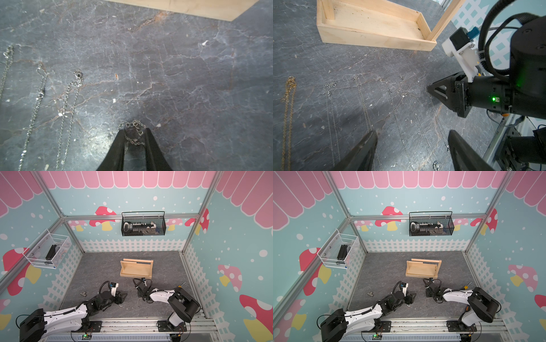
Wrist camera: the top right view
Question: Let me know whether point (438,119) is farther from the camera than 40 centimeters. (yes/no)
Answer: no

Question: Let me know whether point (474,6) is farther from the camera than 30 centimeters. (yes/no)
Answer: yes

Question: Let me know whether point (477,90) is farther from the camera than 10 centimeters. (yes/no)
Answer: yes

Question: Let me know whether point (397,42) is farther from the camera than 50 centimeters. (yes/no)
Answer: no

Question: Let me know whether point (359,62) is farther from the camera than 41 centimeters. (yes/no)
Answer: no

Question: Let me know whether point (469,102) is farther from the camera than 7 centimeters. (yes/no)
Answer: yes

